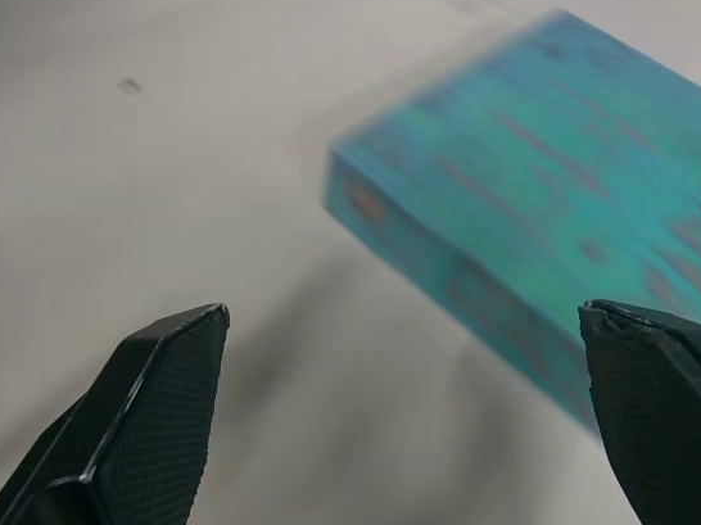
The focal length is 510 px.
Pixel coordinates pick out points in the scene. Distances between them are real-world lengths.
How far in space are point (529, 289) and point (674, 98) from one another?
0.444ft

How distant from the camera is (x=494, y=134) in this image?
17.6 centimetres

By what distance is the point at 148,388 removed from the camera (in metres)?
0.067

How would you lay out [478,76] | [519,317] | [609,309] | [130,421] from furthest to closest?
[478,76] → [519,317] → [609,309] → [130,421]

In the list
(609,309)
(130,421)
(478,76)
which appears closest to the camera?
(130,421)

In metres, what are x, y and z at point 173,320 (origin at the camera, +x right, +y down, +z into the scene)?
(-0.030, 0.010, 0.085)

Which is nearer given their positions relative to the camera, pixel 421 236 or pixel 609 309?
pixel 609 309

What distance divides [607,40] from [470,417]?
0.188 m

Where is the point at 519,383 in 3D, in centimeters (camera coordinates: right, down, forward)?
(5.2, 3.7, 15.5)

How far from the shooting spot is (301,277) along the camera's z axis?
0.167m

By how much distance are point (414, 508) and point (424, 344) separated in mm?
51

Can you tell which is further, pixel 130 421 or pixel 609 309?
pixel 609 309

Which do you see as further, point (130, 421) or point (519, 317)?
point (519, 317)

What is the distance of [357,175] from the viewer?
16.1 centimetres

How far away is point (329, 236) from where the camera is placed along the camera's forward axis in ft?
0.591

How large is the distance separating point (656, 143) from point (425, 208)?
0.341 ft

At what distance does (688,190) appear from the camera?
0.174 meters

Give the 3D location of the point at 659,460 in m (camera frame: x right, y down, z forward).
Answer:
(0.044, 0.029, 0.071)

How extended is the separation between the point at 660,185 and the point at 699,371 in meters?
0.130

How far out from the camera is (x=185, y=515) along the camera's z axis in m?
0.077

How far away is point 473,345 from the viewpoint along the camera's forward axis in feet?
0.529

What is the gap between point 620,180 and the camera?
172 mm

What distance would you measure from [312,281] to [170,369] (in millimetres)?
96
